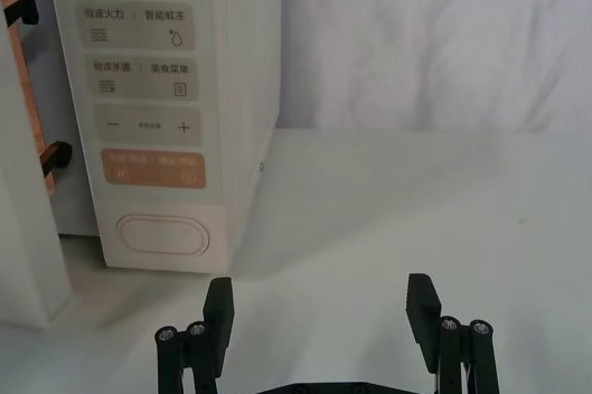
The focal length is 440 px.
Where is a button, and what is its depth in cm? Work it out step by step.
Pixel: (162, 236)
Endpoints: (120, 234), (208, 234)
Apparent span = 208 - 120 = 88 px
Physical span ≈ 5.5 cm
Distance = focal length · physical span / apparent span = 440 · 5.5 / 88 = 27.5 cm
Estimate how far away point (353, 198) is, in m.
0.39
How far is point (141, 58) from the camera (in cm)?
22.0
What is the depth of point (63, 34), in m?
0.22
